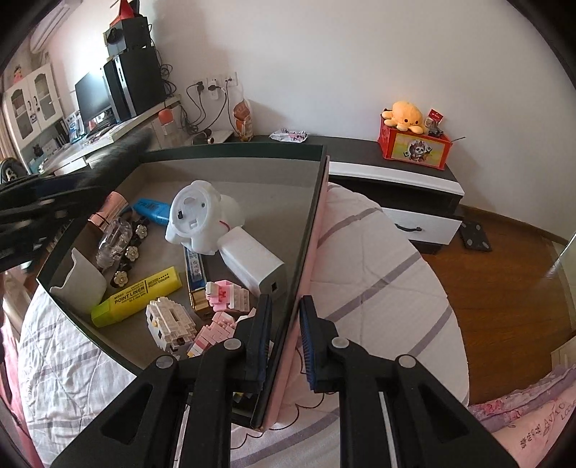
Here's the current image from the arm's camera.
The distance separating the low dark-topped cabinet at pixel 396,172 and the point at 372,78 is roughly 484 mm.
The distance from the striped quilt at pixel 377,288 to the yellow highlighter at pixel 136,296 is 200 mm.
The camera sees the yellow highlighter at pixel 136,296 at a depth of 156 mm.
